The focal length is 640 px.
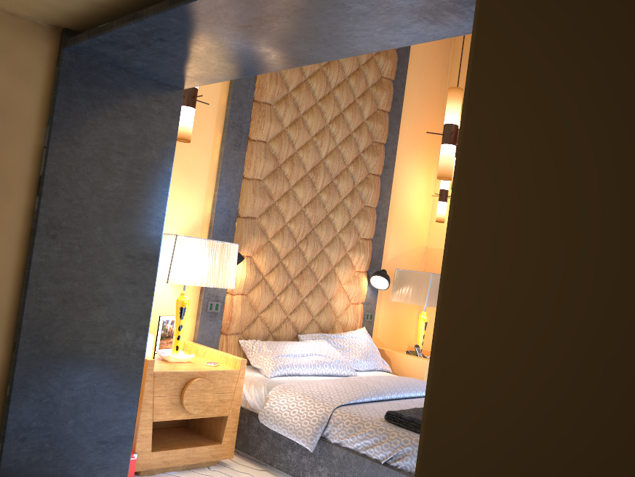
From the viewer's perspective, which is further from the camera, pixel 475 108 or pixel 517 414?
pixel 475 108

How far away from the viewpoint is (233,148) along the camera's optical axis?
15.7 feet

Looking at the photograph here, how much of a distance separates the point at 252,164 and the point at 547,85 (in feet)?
14.6

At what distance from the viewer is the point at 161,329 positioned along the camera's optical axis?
4.36 m

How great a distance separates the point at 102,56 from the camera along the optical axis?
2.75 m

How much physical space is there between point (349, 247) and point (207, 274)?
72.9 inches

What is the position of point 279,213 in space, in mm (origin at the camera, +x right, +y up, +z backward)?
(-297, 194, -5082)

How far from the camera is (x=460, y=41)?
6.54 metres

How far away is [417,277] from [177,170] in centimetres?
234

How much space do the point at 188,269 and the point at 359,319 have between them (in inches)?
86.3

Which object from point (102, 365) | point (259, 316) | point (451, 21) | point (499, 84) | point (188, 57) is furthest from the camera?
point (259, 316)

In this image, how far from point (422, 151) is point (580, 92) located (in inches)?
237

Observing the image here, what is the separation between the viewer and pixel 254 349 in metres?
4.80

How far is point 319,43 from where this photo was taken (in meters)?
2.21

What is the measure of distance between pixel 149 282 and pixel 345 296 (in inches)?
110

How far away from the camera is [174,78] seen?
9.64ft

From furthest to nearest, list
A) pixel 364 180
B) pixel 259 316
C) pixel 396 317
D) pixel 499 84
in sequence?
1. pixel 396 317
2. pixel 364 180
3. pixel 259 316
4. pixel 499 84

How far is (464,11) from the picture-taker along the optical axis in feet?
5.85

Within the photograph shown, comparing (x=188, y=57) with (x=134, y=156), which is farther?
(x=134, y=156)

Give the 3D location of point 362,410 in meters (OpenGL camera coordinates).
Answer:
(0.27, -1.03, -3.84)

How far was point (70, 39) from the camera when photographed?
2.67m

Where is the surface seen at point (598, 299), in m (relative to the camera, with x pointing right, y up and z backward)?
(0.19, -0.04, -0.43)

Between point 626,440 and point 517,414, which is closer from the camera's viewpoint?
point 626,440
